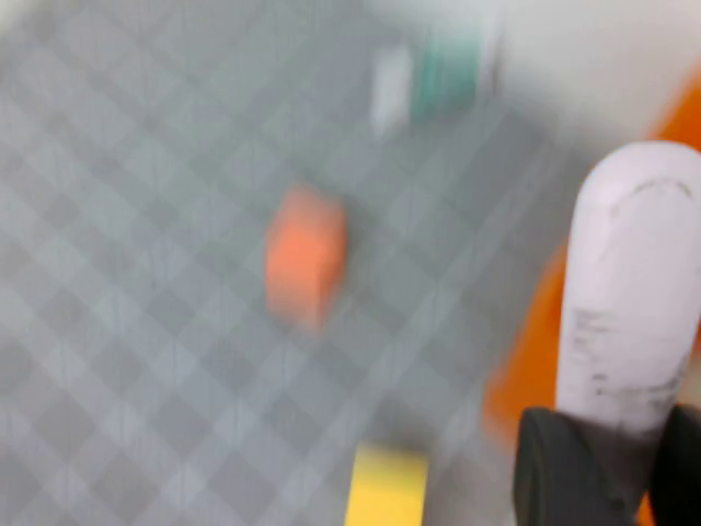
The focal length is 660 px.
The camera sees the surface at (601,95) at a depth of 40.9 cm.
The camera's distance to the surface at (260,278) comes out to 38.0 cm.
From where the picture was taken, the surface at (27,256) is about 38.6 cm away.
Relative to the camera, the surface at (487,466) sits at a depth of 34.2 cm.
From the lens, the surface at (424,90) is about 41.9 cm away.
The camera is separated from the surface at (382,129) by 41.1 cm.
